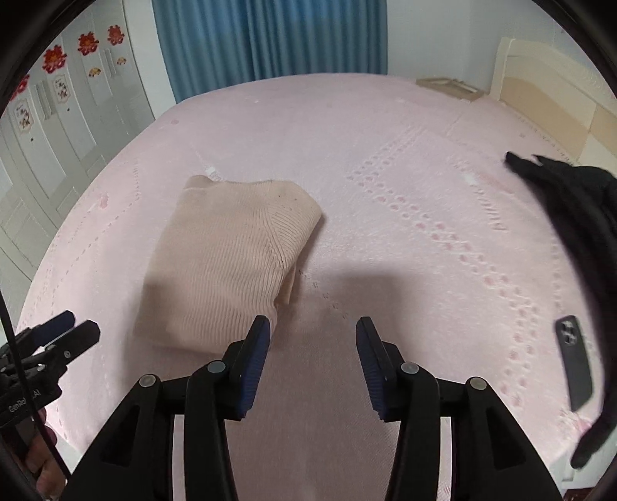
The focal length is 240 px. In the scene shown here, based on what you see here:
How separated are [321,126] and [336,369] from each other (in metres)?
0.558

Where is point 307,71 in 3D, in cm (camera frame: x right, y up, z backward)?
(-3.5, 156.4, -148.8)

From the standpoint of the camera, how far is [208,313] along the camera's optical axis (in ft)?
0.683

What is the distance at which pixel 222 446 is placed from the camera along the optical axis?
0.145 ft

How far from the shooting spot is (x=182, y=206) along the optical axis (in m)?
0.316

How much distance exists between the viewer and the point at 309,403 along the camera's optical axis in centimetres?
19.6

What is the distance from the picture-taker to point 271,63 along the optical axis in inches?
54.29

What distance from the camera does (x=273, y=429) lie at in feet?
0.595

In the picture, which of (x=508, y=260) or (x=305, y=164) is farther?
(x=305, y=164)

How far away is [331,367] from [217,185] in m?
0.302

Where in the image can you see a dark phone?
(575, 362)

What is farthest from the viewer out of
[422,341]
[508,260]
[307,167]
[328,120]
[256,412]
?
[328,120]

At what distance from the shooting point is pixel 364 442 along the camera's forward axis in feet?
0.552

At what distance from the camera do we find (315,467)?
15.7 cm

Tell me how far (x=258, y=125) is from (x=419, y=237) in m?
0.539

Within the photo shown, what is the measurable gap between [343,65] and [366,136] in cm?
161.0

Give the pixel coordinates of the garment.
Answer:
[228,262]

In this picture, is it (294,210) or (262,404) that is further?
(294,210)

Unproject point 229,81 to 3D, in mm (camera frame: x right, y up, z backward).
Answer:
(-708, 1555, -1511)

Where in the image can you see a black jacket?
(571, 216)
